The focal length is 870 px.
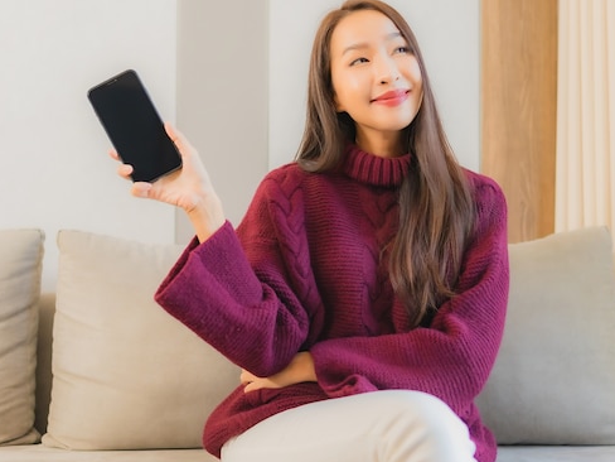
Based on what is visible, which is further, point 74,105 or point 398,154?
point 74,105

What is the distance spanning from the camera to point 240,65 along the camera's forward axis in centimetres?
233

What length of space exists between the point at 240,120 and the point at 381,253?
3.00 ft

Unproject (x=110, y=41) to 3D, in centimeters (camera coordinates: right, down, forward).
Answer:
(-52, -50, 229)

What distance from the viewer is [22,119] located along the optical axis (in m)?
2.24

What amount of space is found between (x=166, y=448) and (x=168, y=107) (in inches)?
36.7

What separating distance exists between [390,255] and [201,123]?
0.96 m

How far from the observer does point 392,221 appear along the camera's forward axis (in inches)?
61.6

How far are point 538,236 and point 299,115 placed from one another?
2.56 ft

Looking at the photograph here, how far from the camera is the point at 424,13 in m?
2.44

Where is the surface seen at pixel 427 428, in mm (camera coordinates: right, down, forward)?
(150, 246, 1080)

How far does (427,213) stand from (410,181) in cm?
9

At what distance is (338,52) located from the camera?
161 cm

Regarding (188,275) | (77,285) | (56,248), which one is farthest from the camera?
(56,248)

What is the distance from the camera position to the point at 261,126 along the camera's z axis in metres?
2.34

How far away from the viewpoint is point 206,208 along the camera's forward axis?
4.29 feet

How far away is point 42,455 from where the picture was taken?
1.67 m

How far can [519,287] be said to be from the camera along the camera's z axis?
1869 mm

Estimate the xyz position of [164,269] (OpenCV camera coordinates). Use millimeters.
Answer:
(-303, 82, 1842)

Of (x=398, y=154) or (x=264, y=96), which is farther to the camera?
(x=264, y=96)

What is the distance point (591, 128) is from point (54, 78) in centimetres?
141

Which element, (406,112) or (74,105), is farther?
(74,105)

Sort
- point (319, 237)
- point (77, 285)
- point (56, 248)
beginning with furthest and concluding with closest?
point (56, 248) → point (77, 285) → point (319, 237)
